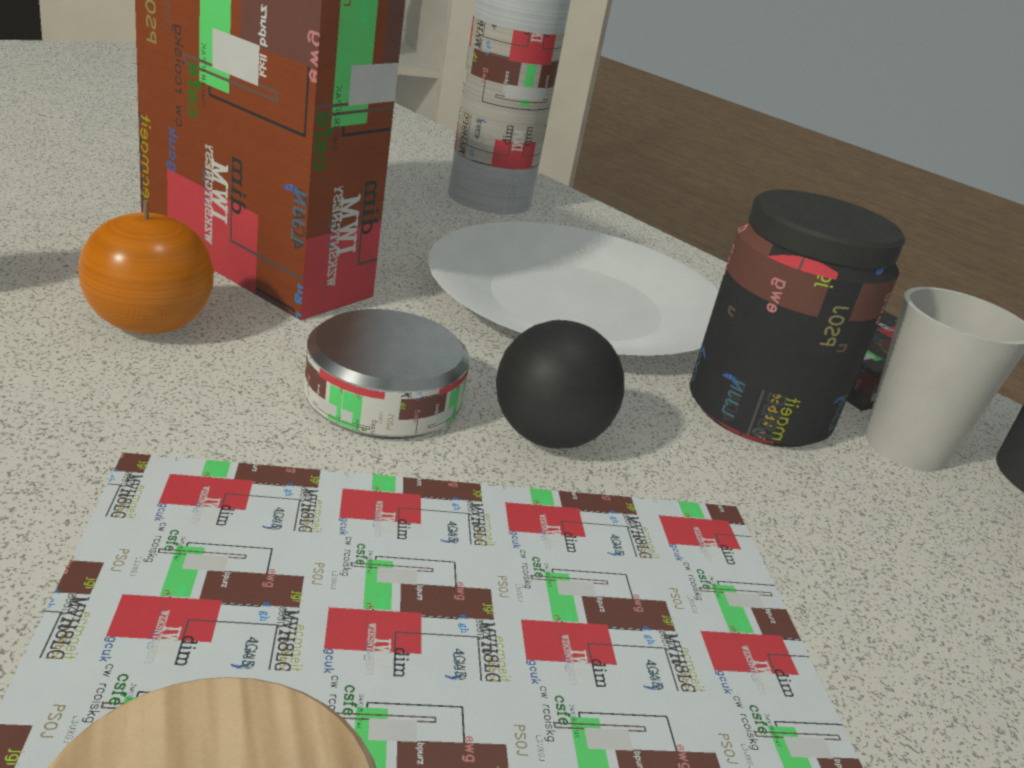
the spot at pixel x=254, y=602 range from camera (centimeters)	34.8
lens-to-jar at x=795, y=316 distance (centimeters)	47.7
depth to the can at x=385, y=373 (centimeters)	44.6
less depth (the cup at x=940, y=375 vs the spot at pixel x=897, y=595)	spot at pixel x=897, y=595
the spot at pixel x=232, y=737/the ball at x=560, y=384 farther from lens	ball at x=560, y=384
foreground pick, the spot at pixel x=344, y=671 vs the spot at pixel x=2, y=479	spot at pixel x=344, y=671
